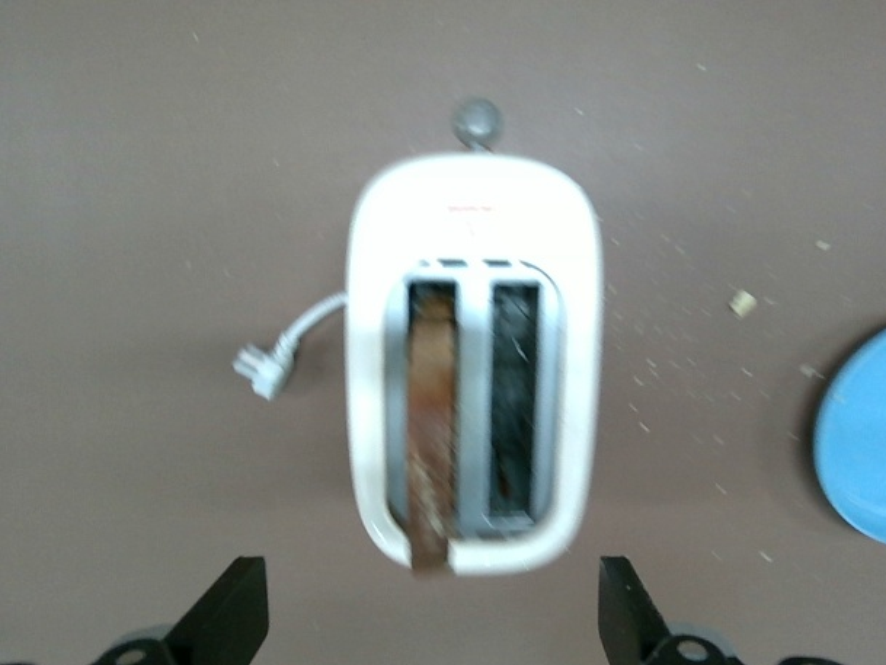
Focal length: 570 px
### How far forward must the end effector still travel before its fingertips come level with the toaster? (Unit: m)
0.113

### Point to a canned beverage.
canned beverage not found

